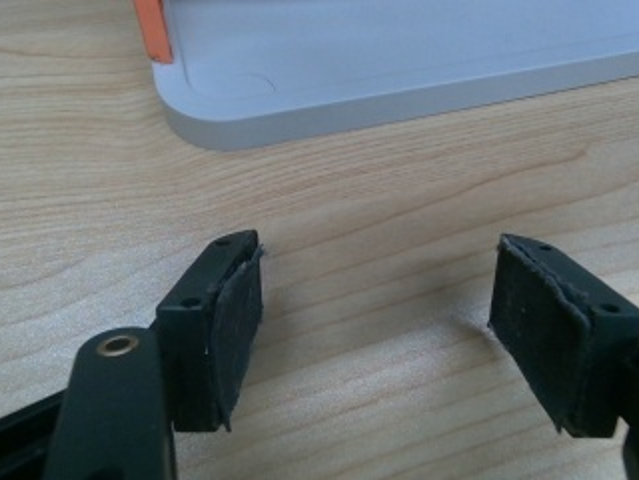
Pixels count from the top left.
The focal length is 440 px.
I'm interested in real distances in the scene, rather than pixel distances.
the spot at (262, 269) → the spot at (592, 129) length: 124 millimeters
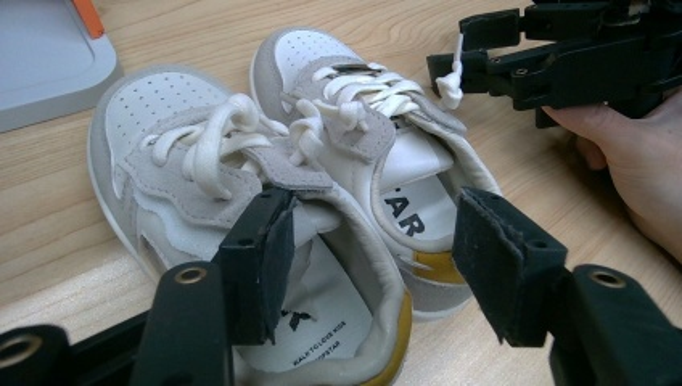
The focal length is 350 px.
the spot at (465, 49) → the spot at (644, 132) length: 124 millimeters
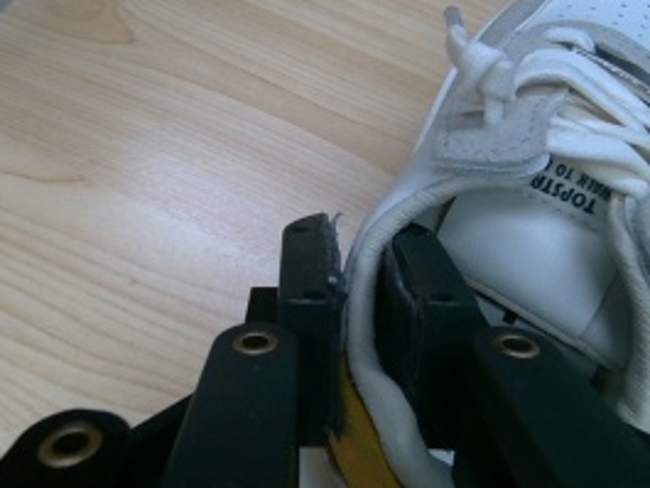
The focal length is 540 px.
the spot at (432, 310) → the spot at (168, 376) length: 109 millimeters
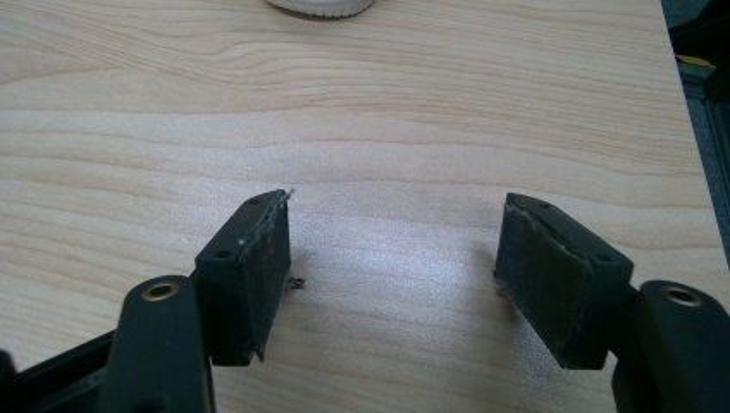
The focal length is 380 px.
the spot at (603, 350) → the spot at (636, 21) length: 163 millimeters
